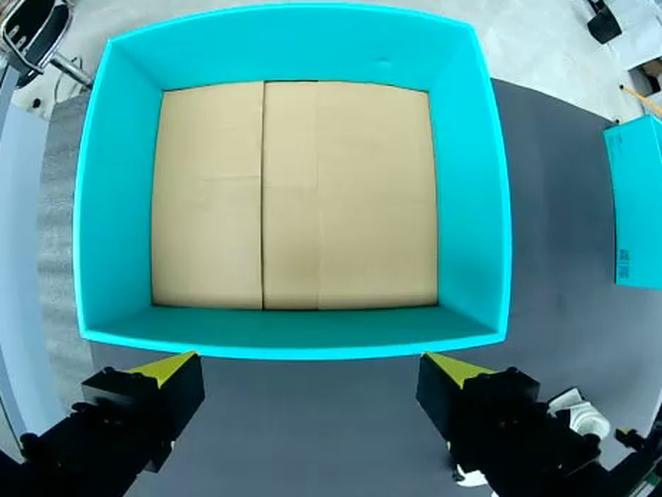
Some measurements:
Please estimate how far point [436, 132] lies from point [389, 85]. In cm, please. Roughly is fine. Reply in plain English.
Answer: ~9 centimeters
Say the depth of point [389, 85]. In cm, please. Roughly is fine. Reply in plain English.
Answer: That's 34 centimeters.
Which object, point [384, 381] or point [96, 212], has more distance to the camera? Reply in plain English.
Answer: Point [384, 381] is further.
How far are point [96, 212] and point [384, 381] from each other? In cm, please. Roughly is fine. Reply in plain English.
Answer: roughly 38 centimeters
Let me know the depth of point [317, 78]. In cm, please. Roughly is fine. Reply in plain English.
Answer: 33 centimeters, roughly.
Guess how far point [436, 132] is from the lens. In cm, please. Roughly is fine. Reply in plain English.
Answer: I'd say 34 centimeters.
